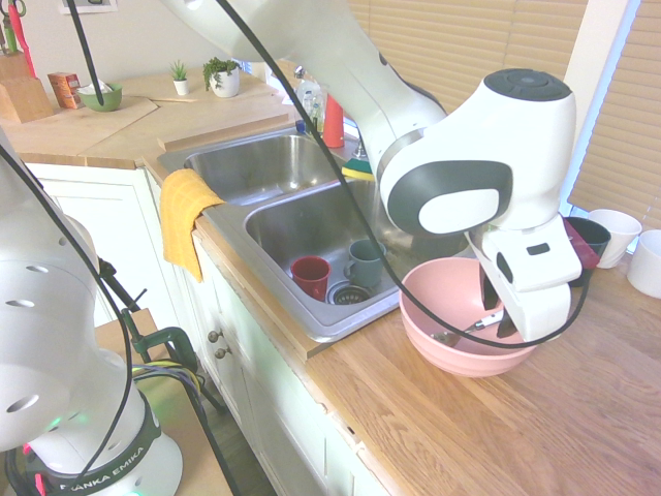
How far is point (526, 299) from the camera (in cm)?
39.8
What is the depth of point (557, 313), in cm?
40.3
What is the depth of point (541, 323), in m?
0.409
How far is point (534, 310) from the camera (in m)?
0.400
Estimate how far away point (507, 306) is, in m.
0.464
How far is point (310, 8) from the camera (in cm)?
25.4
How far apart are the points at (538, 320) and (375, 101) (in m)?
0.274
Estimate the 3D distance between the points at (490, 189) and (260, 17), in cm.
22.1
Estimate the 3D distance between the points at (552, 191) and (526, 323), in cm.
13.4
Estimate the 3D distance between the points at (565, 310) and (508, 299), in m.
0.063
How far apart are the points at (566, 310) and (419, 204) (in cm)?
19.2
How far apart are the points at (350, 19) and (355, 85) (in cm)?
6.2
